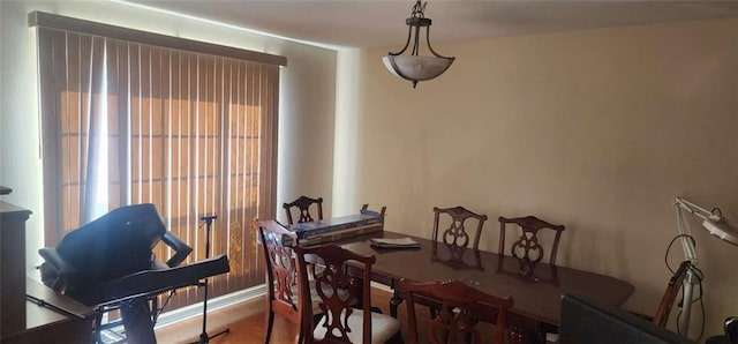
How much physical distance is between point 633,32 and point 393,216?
7.52 feet

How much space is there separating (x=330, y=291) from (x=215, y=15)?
1.97m

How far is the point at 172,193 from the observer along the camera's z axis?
128 inches

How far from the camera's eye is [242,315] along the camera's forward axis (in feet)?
11.7

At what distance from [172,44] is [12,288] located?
210cm

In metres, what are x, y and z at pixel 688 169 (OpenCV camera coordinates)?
(1.91, -0.02, 2.79)

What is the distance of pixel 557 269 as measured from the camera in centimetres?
274

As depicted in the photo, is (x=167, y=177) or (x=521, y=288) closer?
(x=521, y=288)

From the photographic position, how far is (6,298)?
1.46 meters

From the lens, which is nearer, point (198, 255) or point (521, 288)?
point (521, 288)

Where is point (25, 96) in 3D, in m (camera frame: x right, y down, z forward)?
(-1.90, -0.42, 2.60)

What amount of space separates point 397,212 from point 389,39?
4.87 feet

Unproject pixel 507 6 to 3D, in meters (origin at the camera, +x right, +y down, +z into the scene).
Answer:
(0.77, -0.92, 2.59)

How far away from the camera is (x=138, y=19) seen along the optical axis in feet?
9.94

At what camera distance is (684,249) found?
263 cm

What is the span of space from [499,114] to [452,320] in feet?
6.70

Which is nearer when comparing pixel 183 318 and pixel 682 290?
pixel 682 290

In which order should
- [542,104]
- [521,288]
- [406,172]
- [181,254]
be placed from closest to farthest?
[521,288] → [181,254] → [542,104] → [406,172]

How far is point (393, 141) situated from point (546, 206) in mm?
1420

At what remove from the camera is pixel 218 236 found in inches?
140

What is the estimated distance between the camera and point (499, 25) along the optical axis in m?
3.08

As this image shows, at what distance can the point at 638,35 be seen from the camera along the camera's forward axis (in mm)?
2914

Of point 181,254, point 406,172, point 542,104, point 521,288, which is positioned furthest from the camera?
point 406,172
